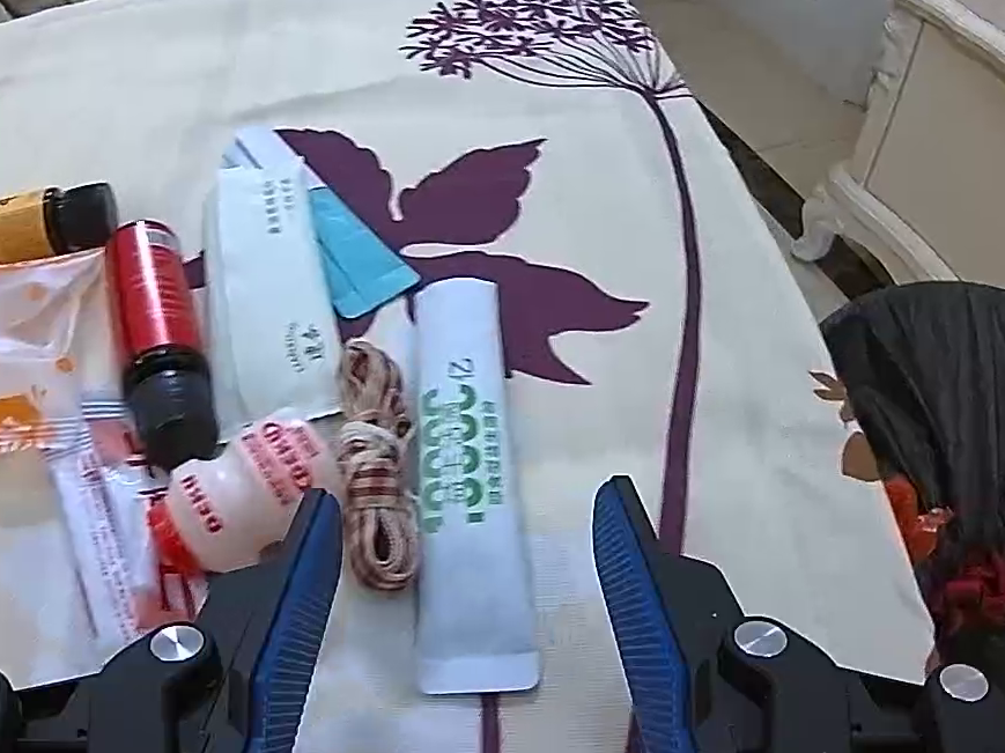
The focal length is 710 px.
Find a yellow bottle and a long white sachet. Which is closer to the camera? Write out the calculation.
Yellow bottle: at (13, 231), depth: about 19.3 cm
Long white sachet: at (472, 480), depth: about 14.5 cm
Compare the depths: 14.5 < 19.3
Closer: long white sachet
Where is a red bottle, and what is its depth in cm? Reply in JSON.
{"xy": [157, 324], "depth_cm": 16.2}
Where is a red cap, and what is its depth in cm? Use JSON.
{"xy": [174, 537], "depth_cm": 13.0}
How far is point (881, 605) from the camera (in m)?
0.128
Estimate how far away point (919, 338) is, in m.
0.289
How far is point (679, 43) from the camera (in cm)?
161.2
